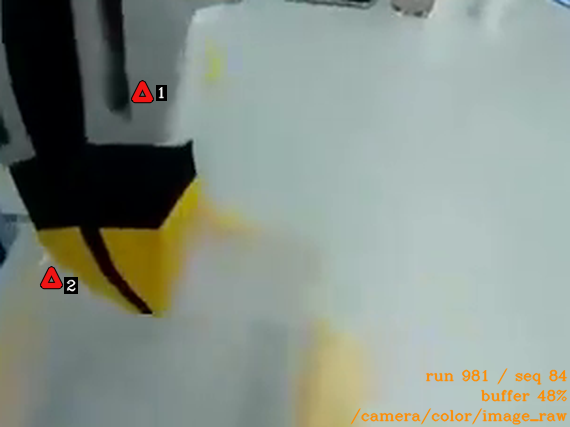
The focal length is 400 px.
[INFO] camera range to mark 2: 25.4 centimetres
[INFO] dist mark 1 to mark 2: 23.9 centimetres
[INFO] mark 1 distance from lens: 7.4 centimetres
